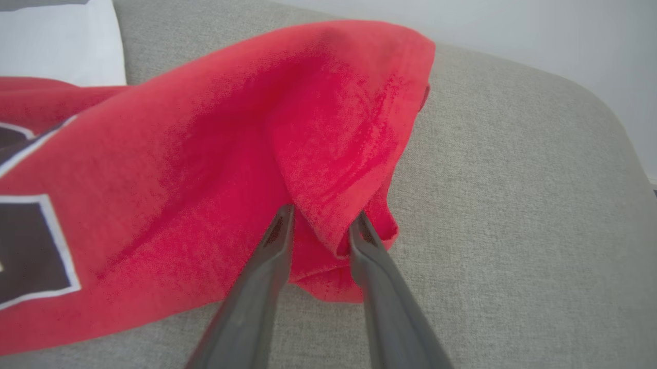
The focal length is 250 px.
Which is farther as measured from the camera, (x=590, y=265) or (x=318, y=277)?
(x=590, y=265)

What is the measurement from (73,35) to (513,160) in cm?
32.0

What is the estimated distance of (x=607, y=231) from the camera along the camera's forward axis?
181 mm

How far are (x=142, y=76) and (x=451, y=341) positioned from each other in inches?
9.23

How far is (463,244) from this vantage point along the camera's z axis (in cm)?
14.8

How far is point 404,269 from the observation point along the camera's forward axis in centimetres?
13.5

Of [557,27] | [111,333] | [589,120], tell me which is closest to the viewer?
[111,333]

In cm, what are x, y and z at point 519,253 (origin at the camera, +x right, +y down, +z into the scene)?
(12.1, 4.4, 15.4)

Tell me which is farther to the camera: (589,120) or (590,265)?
(589,120)

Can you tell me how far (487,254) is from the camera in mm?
149

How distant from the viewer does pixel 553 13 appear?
0.335 metres

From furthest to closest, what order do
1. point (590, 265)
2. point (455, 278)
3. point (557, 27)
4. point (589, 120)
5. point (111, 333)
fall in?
point (557, 27) > point (589, 120) > point (590, 265) > point (455, 278) > point (111, 333)

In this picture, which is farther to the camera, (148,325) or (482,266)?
(482,266)

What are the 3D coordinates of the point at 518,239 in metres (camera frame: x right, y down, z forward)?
(0.123, 0.036, 0.158)

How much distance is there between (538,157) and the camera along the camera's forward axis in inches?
7.79

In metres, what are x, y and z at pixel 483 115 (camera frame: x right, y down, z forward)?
(0.125, -0.056, 0.207)

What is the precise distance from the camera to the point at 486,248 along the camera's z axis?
15.1 cm

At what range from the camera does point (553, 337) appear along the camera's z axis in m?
0.135

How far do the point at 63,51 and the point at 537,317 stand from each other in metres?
0.334

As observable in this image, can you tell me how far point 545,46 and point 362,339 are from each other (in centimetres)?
48.6

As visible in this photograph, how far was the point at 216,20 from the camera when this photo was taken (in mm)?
203

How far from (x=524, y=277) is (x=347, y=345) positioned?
0.118 metres

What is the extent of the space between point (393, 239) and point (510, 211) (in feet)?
0.301
